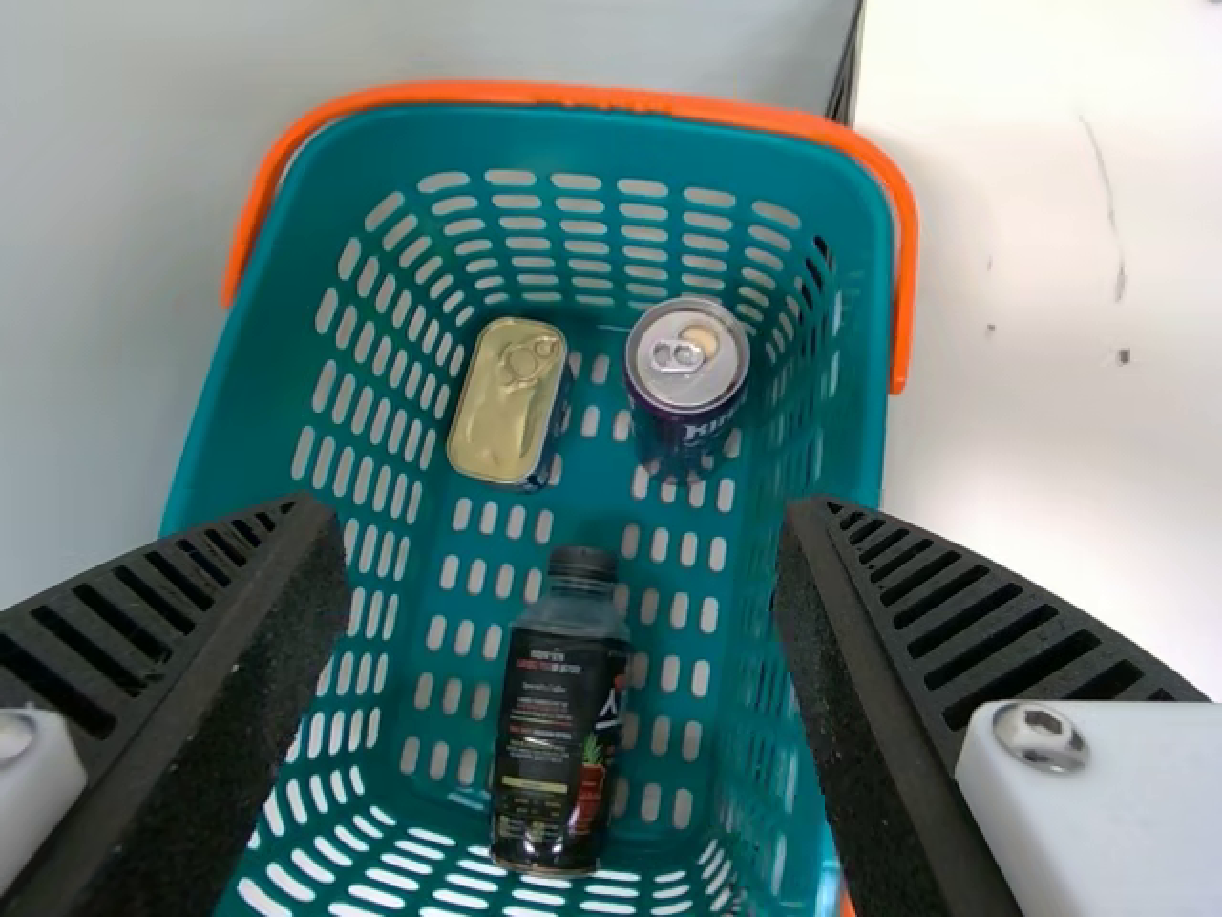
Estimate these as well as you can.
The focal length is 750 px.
The depth of the dark coffee bottle at pixel (562, 736) is 14.7 inches.
Measured end to end, the dark coffee bottle at pixel (562, 736) is approximately 6.4 inches.
To fit around the dark coffee bottle at pixel (562, 736), the fingers should spread 2.4 inches.
